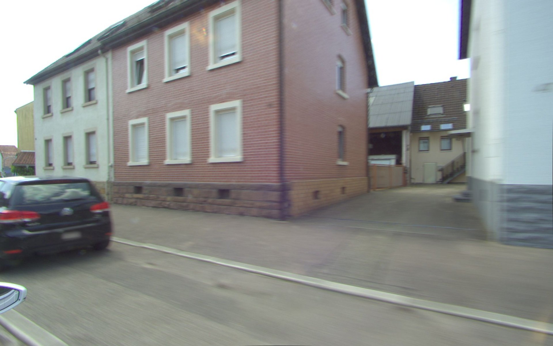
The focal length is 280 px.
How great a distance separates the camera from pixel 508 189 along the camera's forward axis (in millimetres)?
5271

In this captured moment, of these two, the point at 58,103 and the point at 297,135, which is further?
the point at 58,103

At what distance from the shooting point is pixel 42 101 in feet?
56.1

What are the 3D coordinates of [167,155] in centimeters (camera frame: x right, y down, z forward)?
(-413, -82, 1072)

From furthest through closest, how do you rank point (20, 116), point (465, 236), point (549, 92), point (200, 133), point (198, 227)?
point (20, 116) > point (200, 133) > point (198, 227) > point (465, 236) > point (549, 92)

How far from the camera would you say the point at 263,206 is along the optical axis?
27.2 ft

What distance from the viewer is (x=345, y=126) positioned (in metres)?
13.0

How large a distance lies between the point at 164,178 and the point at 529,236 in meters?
10.7

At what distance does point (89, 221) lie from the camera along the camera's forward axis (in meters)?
5.03

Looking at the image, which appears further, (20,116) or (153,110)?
(20,116)

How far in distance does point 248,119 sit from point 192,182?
3112 millimetres

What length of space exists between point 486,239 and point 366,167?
35.1 feet

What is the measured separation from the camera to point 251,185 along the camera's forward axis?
855cm

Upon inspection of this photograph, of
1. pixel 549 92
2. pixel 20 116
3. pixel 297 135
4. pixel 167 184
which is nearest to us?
pixel 549 92

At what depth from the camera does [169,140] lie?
35.1 ft

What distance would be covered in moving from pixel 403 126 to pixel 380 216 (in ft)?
46.6

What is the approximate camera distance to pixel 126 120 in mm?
12232

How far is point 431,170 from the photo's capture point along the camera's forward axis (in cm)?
2546

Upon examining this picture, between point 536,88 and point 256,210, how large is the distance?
6.70 meters

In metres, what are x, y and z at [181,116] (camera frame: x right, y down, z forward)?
(-3.50, -2.17, 10.37)

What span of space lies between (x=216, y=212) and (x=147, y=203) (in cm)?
383

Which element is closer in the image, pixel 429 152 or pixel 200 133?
pixel 200 133

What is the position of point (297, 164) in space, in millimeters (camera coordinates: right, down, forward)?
(644, -420, 9014)
